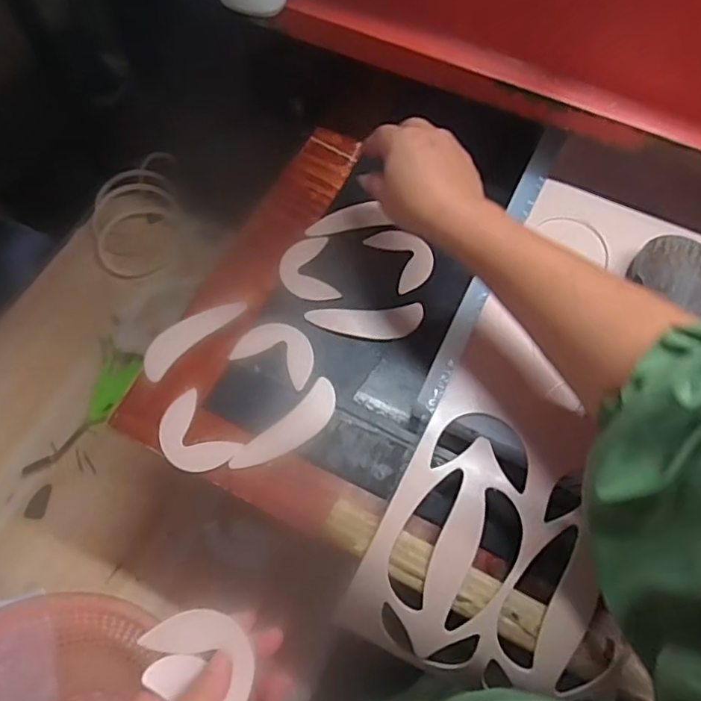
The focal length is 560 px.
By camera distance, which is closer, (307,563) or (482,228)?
(482,228)

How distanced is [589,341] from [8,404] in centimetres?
71.3

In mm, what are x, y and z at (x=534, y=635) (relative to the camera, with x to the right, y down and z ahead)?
(125, 194, 382)

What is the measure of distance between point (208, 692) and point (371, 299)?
32.4 cm

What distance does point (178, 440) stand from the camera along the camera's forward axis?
0.452m

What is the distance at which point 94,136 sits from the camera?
1268 millimetres

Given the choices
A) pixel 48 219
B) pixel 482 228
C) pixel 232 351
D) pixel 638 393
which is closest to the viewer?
pixel 638 393

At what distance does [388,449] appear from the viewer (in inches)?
17.56

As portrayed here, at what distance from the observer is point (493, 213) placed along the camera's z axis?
374 mm

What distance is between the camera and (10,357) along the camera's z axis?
768mm

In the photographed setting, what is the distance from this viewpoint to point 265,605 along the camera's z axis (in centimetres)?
63.7

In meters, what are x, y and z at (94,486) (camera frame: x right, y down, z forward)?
(-0.321, 0.170, 0.698)

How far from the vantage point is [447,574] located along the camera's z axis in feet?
1.282

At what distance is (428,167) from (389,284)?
14.3cm

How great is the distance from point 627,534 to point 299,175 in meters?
0.437

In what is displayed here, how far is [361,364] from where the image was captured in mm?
479

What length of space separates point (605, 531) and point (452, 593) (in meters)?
0.121

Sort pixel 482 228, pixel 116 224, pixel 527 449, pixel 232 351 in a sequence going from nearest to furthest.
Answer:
pixel 482 228 < pixel 527 449 < pixel 232 351 < pixel 116 224

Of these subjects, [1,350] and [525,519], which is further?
[1,350]

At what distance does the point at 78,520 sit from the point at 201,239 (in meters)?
0.445

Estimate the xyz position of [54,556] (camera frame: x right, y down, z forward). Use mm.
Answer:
(-348, 243, 657)

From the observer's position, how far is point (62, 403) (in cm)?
73.0
